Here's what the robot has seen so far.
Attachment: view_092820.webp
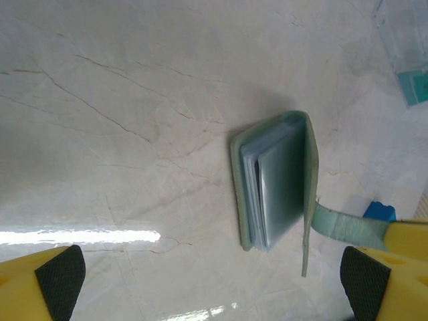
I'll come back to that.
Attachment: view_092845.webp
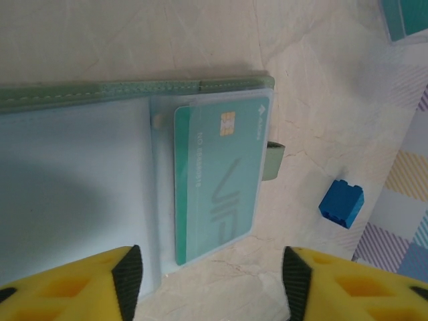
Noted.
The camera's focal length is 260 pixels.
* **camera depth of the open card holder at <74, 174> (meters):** 0.088
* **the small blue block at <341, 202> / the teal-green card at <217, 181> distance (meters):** 0.209
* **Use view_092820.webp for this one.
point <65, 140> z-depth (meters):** 0.123
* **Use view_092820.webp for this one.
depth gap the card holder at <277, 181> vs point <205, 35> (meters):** 0.042
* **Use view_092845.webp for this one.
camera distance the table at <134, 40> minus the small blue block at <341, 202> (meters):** -0.190
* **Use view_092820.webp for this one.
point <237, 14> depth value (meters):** 0.163
